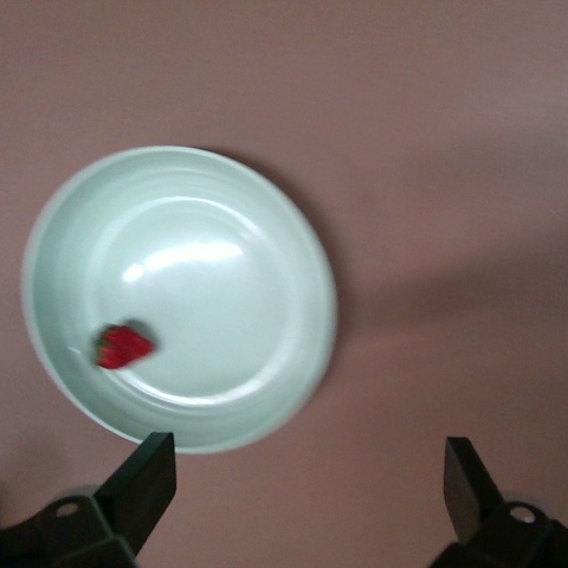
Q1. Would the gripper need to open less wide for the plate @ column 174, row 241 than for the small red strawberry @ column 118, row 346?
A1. No

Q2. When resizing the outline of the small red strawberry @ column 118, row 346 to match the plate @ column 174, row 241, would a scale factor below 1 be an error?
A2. Yes

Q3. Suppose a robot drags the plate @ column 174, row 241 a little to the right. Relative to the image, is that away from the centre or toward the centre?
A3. Toward the centre

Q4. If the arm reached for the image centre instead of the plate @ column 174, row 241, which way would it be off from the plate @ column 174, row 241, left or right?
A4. Right

